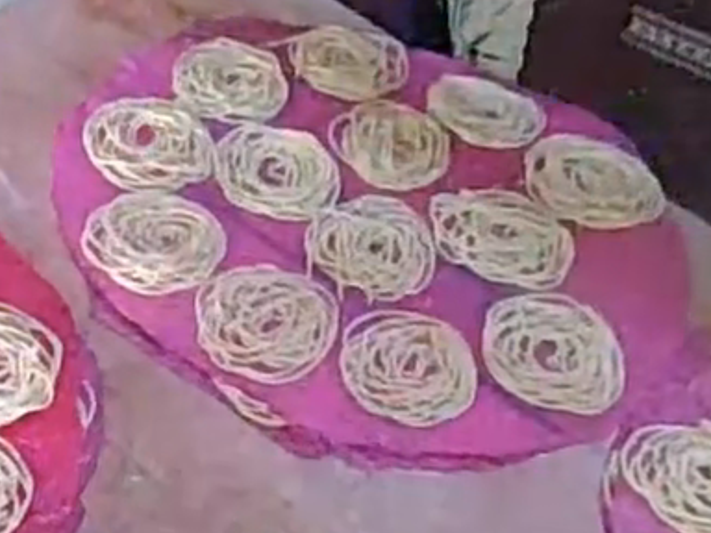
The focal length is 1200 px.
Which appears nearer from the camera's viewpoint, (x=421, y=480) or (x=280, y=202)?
(x=421, y=480)

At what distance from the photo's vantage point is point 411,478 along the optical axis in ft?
2.02

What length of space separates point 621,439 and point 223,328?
218 millimetres

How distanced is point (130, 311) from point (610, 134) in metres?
0.35

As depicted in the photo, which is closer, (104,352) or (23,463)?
(23,463)

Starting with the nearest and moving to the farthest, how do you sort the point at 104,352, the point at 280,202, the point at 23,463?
the point at 23,463
the point at 104,352
the point at 280,202

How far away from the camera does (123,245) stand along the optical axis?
657 mm

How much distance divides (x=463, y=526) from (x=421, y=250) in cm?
17.3

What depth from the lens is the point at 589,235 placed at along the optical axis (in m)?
0.76

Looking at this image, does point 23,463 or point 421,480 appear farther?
point 421,480

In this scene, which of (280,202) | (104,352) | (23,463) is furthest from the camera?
(280,202)

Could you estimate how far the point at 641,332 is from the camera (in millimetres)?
714

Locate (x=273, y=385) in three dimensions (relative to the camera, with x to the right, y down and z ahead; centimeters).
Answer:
(-4.3, 6.2, 62.5)

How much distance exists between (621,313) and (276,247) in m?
0.20

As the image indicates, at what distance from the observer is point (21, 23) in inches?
30.83

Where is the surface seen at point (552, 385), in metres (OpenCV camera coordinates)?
(0.103, 0.065, 0.671)

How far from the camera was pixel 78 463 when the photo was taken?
1.859 ft

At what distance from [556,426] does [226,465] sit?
181 mm

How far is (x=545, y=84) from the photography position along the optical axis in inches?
32.97

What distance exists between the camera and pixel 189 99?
754mm

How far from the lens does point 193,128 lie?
737 mm

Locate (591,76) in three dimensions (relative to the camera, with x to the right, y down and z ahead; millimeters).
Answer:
(146, -119, 821)

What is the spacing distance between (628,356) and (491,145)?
0.553 feet
